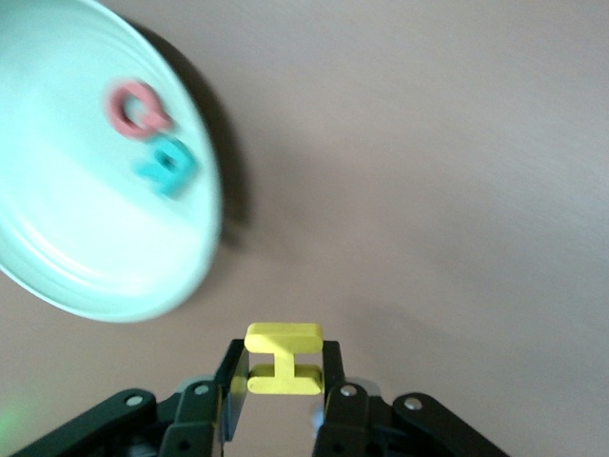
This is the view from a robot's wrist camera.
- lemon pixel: not found
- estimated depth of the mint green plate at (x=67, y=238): 0.261 meters
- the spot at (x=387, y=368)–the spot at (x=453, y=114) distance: 0.169 meters
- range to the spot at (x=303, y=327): 0.147 meters
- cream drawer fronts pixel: no cream drawer fronts in this image
